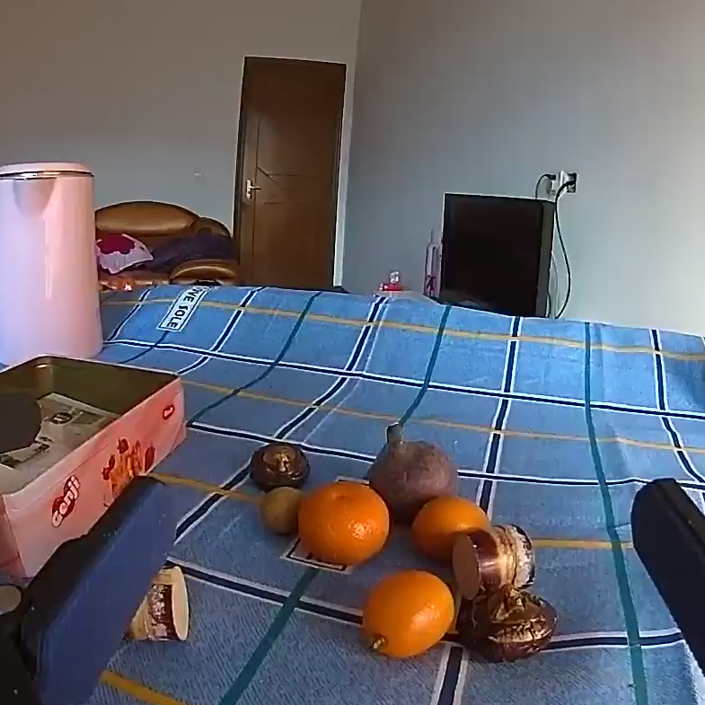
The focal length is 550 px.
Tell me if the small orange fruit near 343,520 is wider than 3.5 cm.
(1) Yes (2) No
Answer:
(1) Yes
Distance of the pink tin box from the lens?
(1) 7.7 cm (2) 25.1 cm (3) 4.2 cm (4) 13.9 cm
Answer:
(2) 25.1 cm
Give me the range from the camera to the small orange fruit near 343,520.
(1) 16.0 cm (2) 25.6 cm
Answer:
(2) 25.6 cm
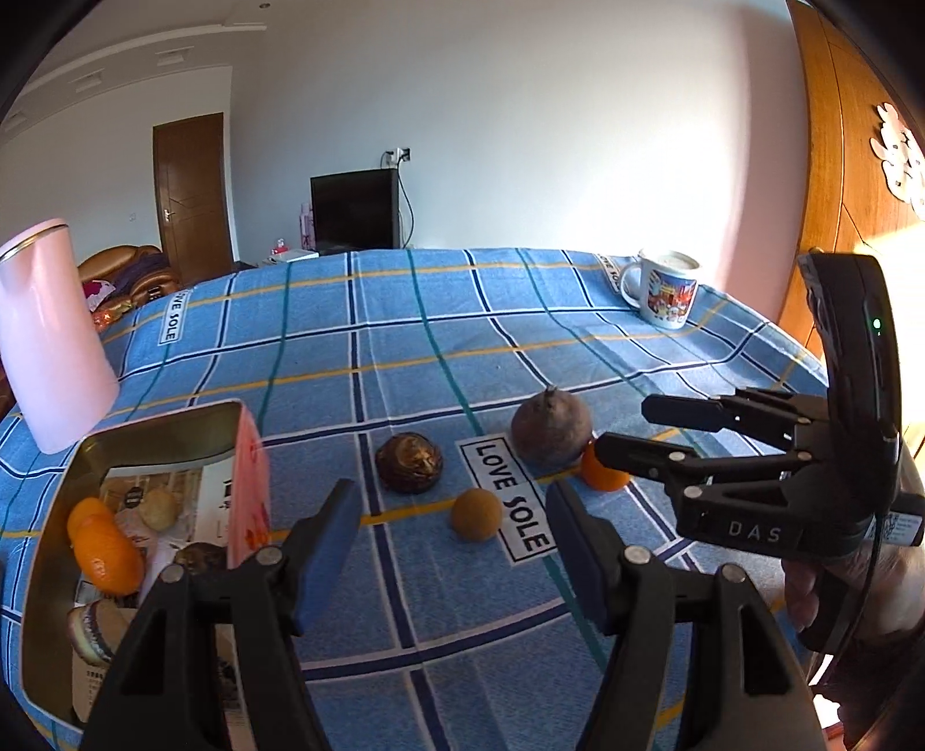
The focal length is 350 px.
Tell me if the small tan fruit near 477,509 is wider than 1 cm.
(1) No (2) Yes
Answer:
(2) Yes
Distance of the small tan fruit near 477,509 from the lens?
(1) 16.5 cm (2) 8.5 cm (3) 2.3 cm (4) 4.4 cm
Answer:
(1) 16.5 cm
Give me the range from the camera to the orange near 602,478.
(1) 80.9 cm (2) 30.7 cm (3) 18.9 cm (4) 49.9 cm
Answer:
(3) 18.9 cm
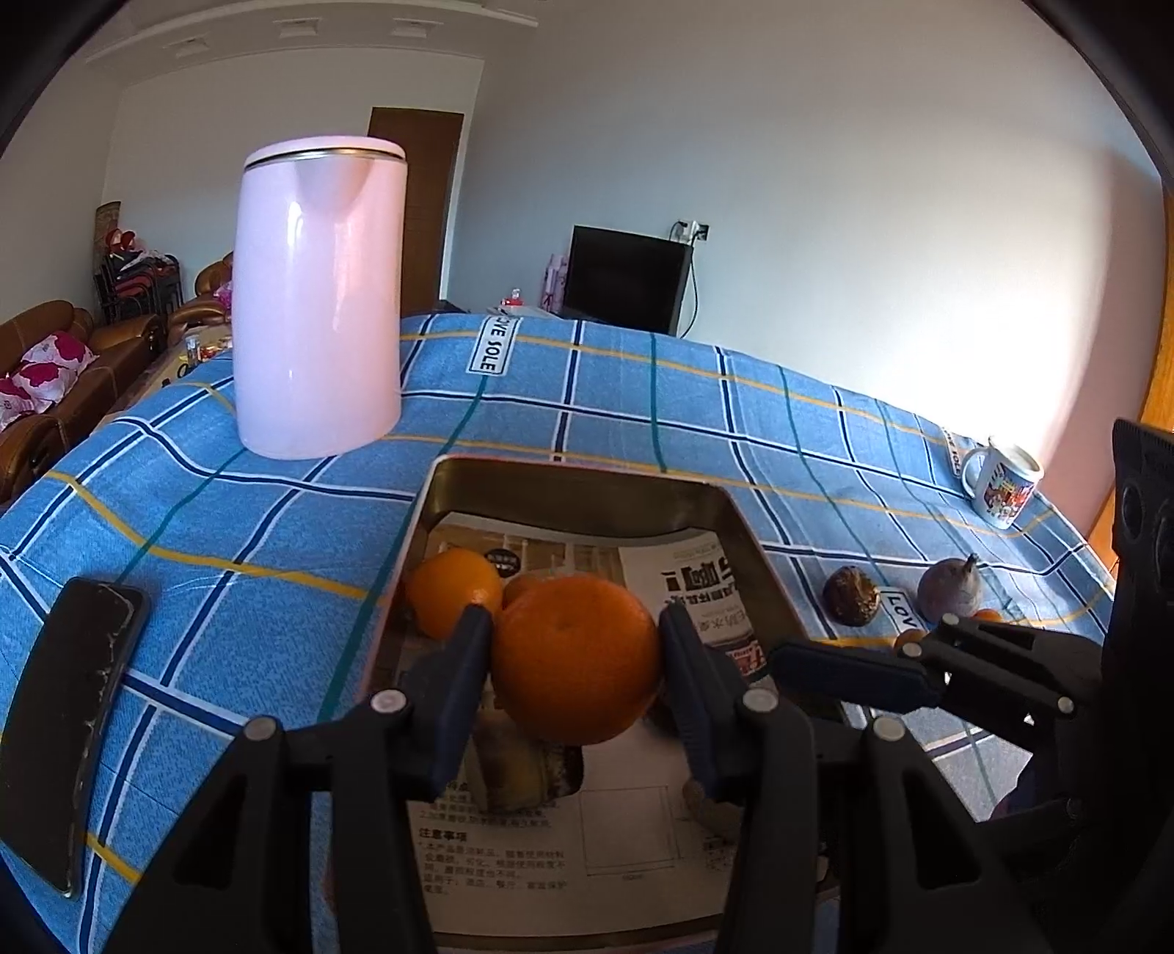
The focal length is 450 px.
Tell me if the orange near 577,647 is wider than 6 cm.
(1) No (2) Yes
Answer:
(1) No
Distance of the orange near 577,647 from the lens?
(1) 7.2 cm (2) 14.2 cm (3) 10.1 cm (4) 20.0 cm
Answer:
(3) 10.1 cm
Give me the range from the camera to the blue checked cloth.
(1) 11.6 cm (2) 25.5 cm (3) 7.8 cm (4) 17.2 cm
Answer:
(4) 17.2 cm
